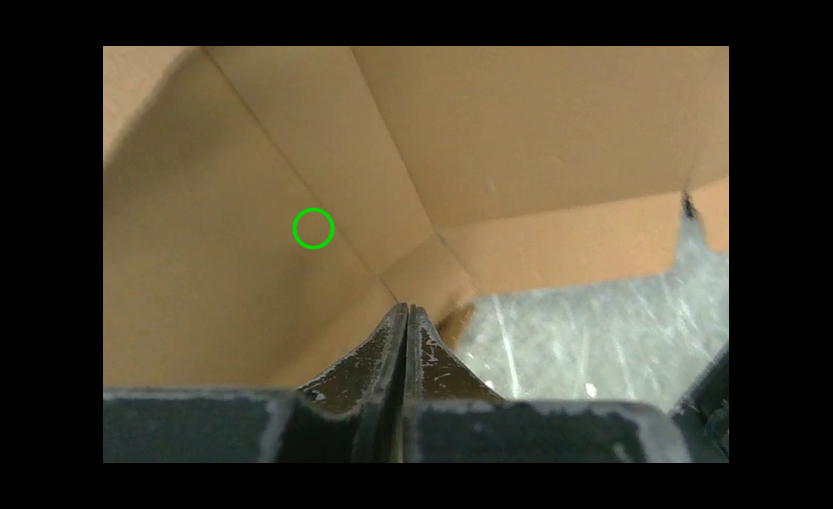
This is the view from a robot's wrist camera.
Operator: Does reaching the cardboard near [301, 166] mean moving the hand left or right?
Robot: left
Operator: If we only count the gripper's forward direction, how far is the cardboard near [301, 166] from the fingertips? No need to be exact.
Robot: about 114 mm
